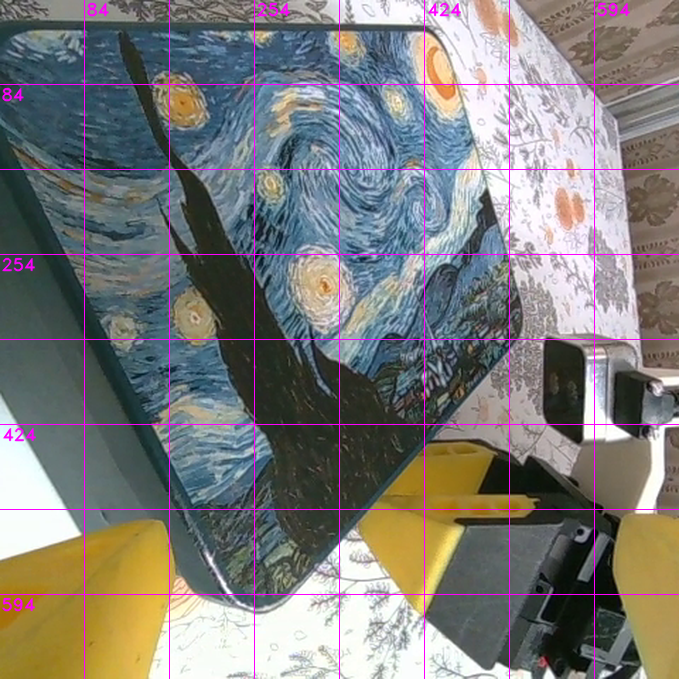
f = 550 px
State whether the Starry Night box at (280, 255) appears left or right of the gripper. Left.
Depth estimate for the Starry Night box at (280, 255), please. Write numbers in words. Fourteen centimetres.
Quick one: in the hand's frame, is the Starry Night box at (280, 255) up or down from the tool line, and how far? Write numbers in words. Up: three centimetres.
